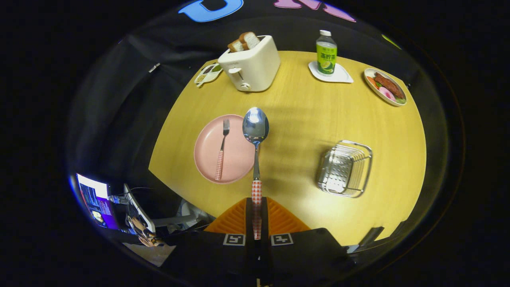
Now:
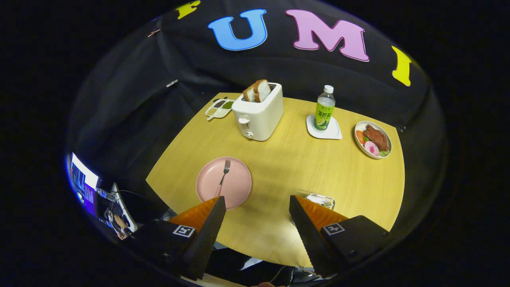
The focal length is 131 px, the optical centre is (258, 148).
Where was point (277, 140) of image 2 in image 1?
[280, 88]
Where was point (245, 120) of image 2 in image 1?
[236, 69]
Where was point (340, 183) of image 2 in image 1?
[364, 131]
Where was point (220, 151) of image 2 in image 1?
[216, 112]
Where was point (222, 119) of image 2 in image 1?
[213, 82]
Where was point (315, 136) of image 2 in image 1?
[323, 80]
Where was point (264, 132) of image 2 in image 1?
[262, 81]
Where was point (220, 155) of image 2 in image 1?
[216, 116]
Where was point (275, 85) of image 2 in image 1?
[264, 36]
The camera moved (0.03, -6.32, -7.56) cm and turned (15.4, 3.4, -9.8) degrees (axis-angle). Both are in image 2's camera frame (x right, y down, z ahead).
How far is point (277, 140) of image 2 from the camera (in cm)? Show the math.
Same point in image 1: (280, 88)
Lens distortion: too large to triangulate
Depth by eye ≈ 49.3 cm
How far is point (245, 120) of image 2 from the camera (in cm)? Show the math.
Same point in image 1: (236, 69)
Lens distortion: too large to triangulate
Depth by eye ≈ 40.8 cm
